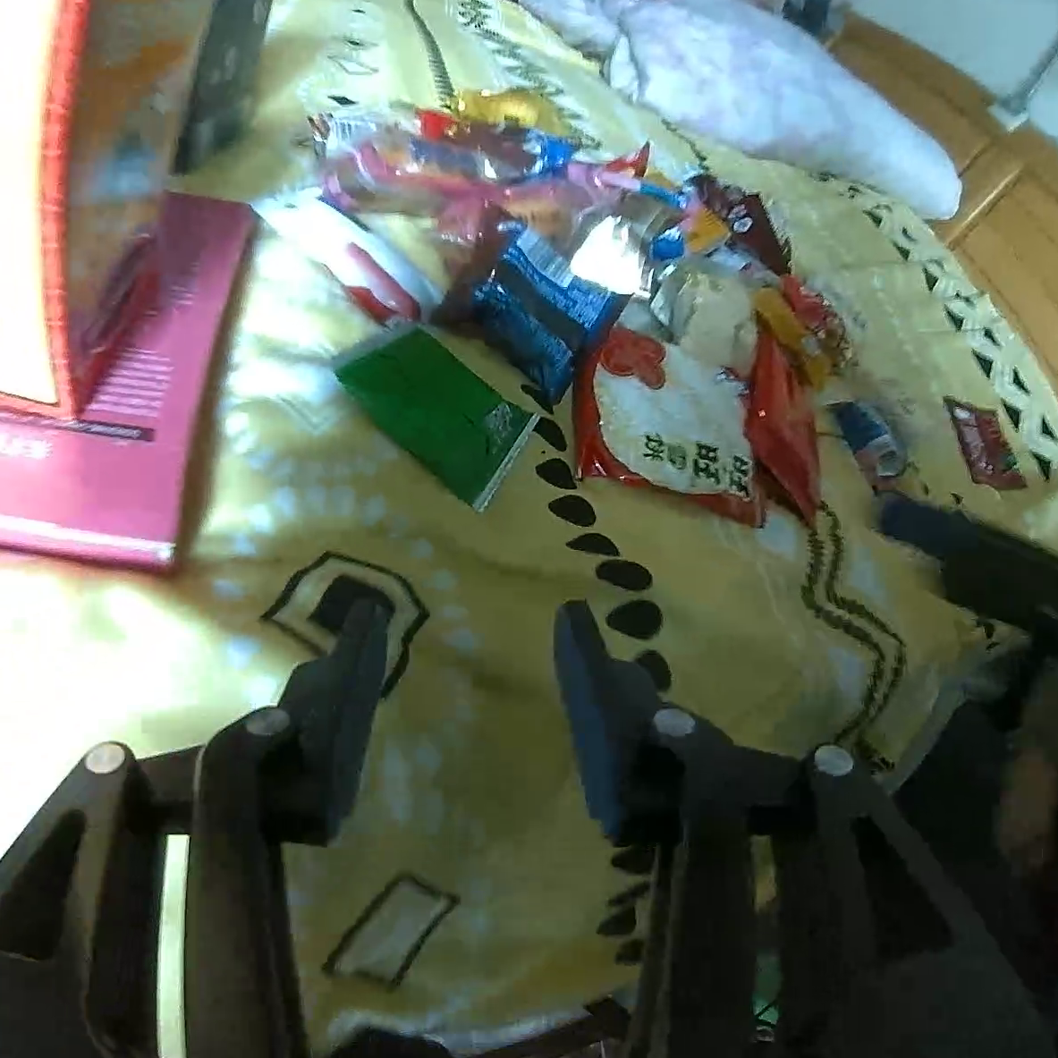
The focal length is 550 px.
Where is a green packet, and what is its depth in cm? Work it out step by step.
Location: (435, 415)
Edge pixels: (364, 351), (511, 466)
Size in the image = sqrt((511 - 364)^2 + (466 - 351)^2) = 187 px
Actual size ≈ 6.7 cm
Depth = focal length * actual size / size in the image = 550 * 6.7 / 187 = 19.7 cm
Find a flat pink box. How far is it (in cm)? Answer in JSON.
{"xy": [50, 464], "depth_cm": 11.8}
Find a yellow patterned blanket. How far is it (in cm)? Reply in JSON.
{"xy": [435, 723], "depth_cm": 12.8}
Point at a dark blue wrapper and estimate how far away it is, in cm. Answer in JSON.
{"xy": [541, 312], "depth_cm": 21.2}
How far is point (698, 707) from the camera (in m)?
0.157
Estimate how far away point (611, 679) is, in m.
0.090
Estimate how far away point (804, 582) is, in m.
0.204
